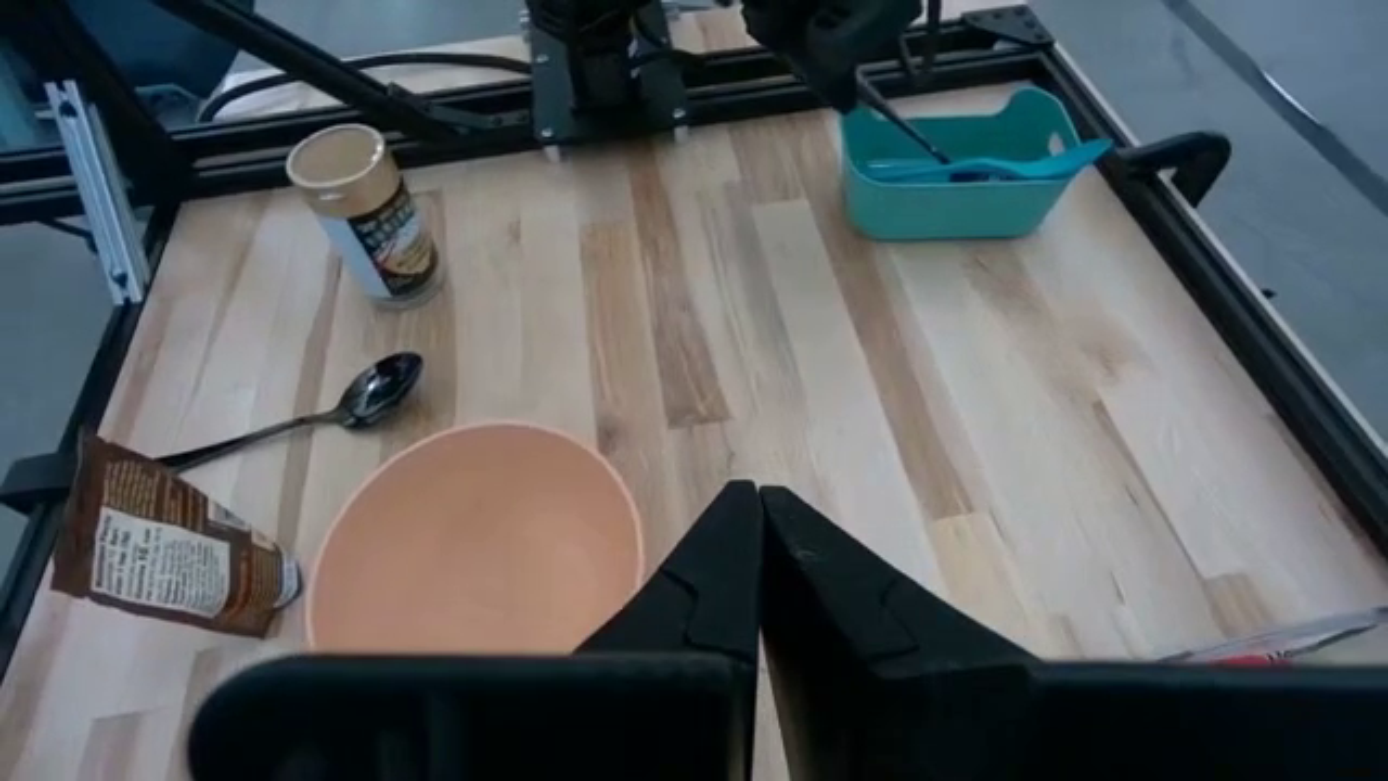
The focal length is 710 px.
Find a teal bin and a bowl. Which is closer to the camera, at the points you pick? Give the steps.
Teal bin: pixel (907, 207), depth ≈ 47.5 cm
Bowl: pixel (480, 560), depth ≈ 37.2 cm
Compare the depths: 37.2 < 47.5
Answer: bowl
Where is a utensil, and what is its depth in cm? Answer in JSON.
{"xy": [1057, 165], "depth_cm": 45.5}
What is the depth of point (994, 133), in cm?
52.7
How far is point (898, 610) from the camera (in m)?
0.065
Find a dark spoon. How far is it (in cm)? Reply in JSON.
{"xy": [374, 398], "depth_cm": 43.3}
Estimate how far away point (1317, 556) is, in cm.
36.8
